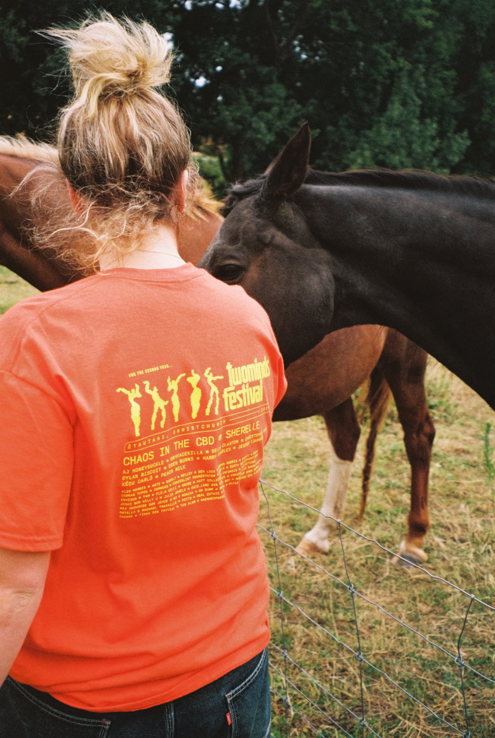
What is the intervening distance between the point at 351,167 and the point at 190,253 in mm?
12058

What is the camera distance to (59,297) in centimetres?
77

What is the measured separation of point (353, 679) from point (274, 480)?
1.98 metres

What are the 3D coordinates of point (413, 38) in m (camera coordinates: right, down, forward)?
(5.08, -10.13, 15.54)

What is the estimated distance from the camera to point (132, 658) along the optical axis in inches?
33.7

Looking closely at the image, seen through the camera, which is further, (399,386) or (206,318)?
(399,386)

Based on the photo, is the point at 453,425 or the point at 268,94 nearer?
the point at 453,425

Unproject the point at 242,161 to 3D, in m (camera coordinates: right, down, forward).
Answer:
(-0.14, -5.74, 14.02)

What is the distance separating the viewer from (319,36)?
50.1 ft

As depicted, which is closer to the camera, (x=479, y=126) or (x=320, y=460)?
(x=320, y=460)

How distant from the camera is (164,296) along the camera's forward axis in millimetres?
831

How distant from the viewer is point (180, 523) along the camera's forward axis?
0.88 meters

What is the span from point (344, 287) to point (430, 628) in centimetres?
208

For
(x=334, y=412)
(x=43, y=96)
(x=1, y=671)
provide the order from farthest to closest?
(x=43, y=96), (x=334, y=412), (x=1, y=671)

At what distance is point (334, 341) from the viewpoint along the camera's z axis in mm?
2842

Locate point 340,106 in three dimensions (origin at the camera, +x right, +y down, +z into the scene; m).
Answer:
(2.85, -8.08, 15.61)

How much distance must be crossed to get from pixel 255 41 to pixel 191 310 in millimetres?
16651

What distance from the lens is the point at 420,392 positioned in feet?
11.2

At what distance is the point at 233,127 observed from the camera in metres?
13.1

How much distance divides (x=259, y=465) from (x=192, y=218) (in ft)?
6.17

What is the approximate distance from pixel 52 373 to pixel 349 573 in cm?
302

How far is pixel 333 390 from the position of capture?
2951 mm

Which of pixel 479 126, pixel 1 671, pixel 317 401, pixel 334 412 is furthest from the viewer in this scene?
pixel 479 126
